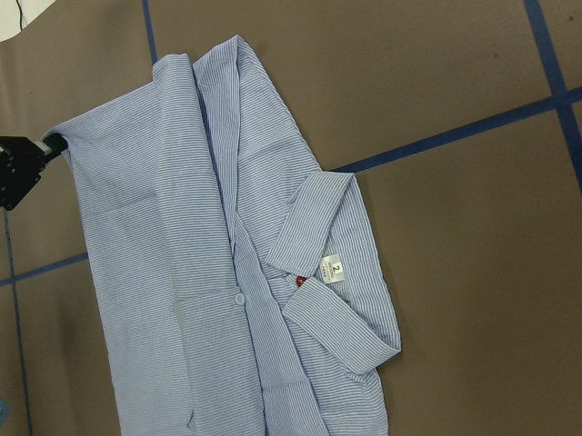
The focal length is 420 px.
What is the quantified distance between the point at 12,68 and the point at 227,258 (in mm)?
555

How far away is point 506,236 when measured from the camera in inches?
13.05

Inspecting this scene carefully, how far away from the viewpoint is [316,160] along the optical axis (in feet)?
1.366

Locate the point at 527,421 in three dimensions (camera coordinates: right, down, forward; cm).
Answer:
(18.0, 15.7, 32.0)

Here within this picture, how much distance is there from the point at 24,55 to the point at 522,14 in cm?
72.4

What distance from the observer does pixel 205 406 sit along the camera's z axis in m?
0.444

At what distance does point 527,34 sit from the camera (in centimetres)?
32.7

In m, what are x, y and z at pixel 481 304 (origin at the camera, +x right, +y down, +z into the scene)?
(0.152, 0.071, 0.338)

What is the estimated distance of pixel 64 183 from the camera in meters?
0.624

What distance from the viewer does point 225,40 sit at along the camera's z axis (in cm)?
48.0

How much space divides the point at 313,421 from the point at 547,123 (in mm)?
327

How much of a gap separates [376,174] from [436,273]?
0.335 feet

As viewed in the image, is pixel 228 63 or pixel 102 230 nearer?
pixel 228 63

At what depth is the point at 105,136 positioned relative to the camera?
1.847ft

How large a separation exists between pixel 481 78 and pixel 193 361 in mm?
389

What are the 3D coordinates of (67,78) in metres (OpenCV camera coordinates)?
(-0.335, -0.207, 0.627)

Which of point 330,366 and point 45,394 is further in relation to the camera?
point 45,394

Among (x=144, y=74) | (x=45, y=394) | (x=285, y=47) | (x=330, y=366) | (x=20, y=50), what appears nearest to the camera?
(x=330, y=366)

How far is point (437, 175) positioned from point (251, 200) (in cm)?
19.4

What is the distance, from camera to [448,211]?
353 mm

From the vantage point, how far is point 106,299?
1.839ft

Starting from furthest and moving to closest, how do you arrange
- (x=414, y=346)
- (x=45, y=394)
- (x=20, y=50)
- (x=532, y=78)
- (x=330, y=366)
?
(x=20, y=50) > (x=45, y=394) > (x=330, y=366) > (x=414, y=346) > (x=532, y=78)

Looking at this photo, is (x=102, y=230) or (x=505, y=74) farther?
(x=102, y=230)
